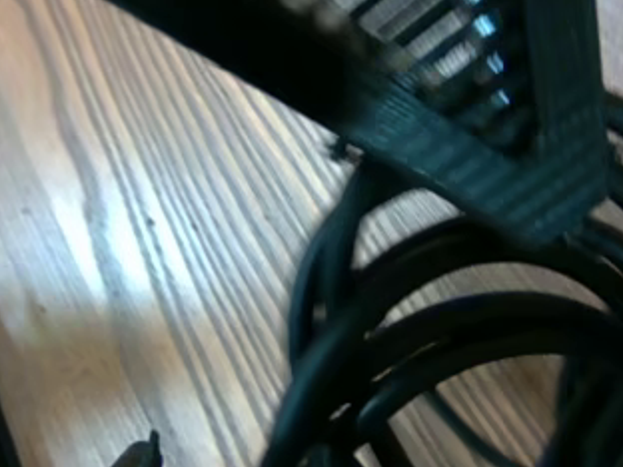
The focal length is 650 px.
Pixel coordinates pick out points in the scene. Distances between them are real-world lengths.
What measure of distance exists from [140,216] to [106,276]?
0.04m

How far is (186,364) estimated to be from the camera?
0.980ft

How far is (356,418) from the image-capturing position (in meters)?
0.14

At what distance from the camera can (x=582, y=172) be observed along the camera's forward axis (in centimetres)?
9.5

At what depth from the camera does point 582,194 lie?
97 mm

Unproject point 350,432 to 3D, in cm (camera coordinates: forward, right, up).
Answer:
(13.6, 0.8, -4.1)

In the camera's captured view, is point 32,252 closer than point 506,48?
No

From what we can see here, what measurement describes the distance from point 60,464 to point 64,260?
107mm

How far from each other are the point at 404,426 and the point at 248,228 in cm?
11.1

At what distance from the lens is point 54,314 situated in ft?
1.11

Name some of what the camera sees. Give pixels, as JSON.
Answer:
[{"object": "cable coils", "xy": [508, 382]}]

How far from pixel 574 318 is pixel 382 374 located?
4.5cm

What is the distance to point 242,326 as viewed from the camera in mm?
291

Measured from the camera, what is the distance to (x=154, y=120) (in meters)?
0.34

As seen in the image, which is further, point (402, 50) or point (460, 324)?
point (460, 324)

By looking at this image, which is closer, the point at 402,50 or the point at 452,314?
the point at 402,50

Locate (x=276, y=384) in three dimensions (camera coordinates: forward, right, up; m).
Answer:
(0.279, -0.016, -0.065)

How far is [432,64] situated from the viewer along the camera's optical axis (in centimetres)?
8.6
